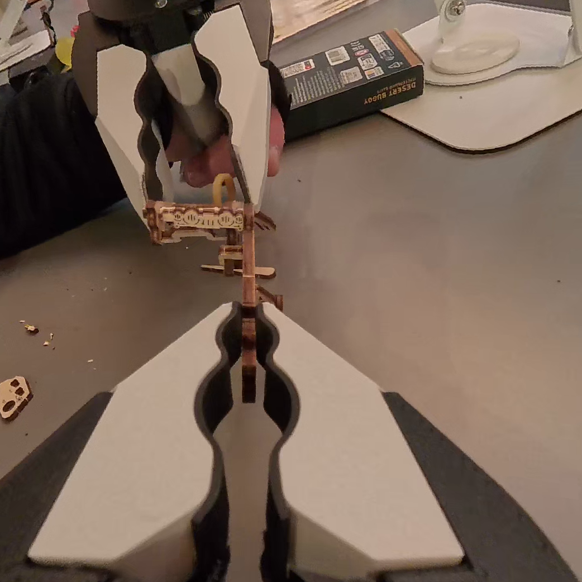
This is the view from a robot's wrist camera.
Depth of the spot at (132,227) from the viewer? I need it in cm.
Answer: 36.3 centimetres
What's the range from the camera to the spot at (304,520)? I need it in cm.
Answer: 6.5 centimetres
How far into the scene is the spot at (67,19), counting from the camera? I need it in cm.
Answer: 115.9 centimetres
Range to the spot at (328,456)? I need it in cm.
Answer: 7.8 centimetres
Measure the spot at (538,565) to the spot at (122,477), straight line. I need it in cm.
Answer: 6.4 centimetres
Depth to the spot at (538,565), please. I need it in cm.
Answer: 6.2 centimetres
